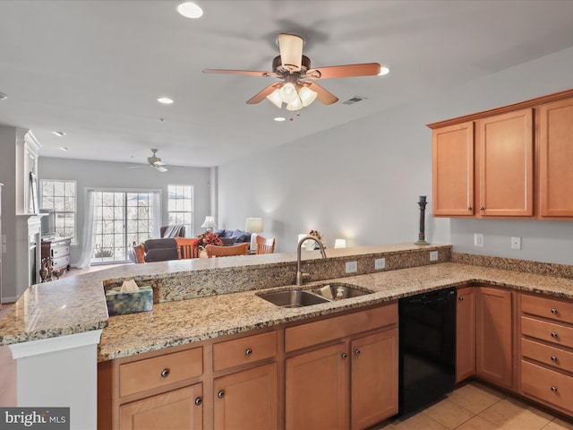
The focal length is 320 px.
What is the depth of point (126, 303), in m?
1.758
